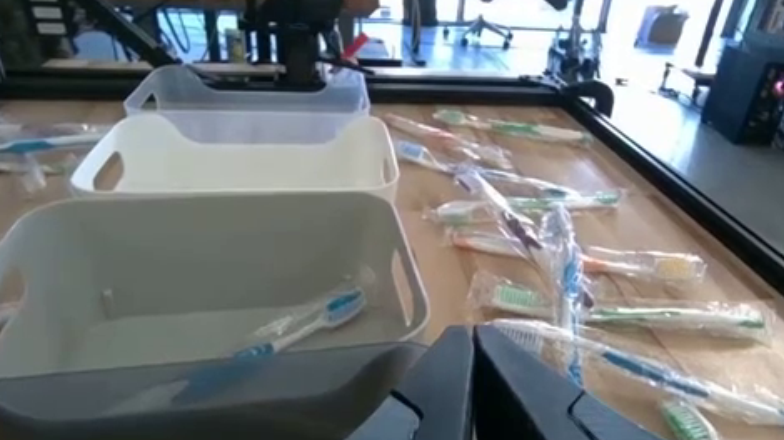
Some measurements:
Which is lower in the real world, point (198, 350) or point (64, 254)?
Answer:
point (198, 350)
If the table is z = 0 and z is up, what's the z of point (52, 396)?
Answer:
7 cm
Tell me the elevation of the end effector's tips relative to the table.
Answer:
15 cm
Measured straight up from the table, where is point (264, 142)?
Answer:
5 cm
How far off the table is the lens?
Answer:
23 cm
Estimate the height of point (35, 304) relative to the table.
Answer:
4 cm
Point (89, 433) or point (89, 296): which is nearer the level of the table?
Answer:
point (89, 296)
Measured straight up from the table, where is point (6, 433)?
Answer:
6 cm
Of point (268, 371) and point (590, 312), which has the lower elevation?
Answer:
point (590, 312)
